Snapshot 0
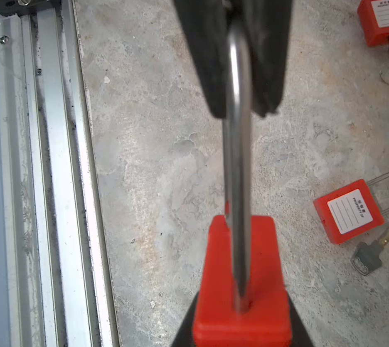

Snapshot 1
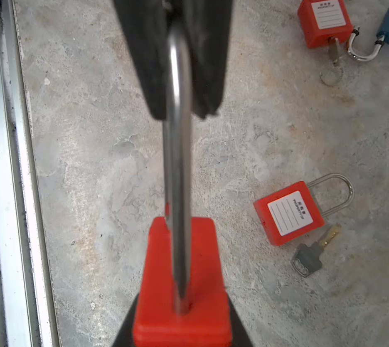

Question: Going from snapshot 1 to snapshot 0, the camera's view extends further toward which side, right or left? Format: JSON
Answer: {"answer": "left"}

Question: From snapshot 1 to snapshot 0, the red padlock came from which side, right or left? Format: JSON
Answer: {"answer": "left"}

